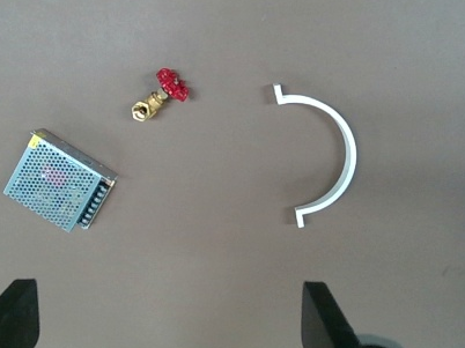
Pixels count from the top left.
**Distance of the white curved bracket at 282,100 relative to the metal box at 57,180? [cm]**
32.7 cm.

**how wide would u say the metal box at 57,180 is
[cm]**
12.7 cm.

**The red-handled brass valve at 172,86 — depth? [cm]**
57.4 cm.

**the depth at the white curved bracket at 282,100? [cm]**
58.7 cm.

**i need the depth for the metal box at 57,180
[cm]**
62.1 cm.

